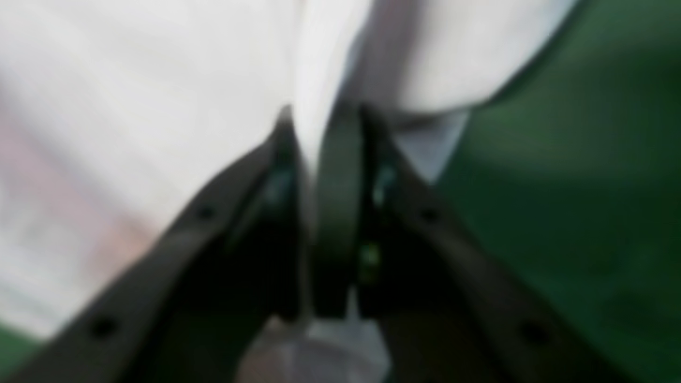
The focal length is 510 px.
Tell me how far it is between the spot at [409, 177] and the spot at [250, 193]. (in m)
0.029

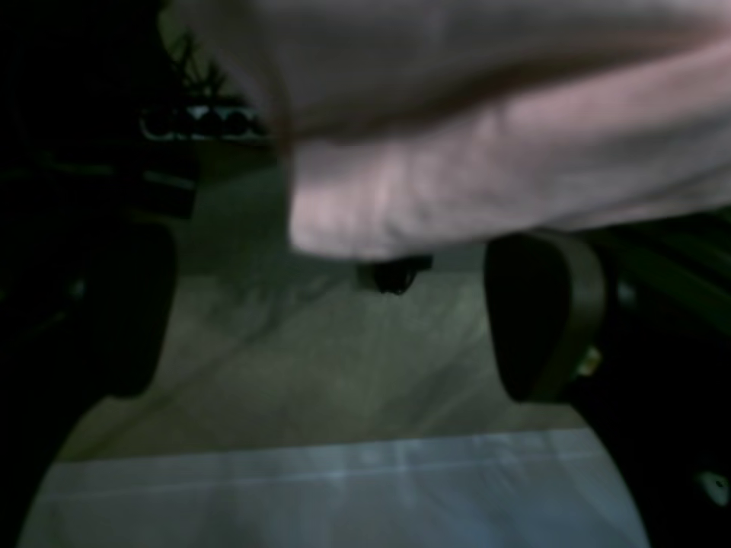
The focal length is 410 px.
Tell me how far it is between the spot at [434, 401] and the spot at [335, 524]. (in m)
0.471

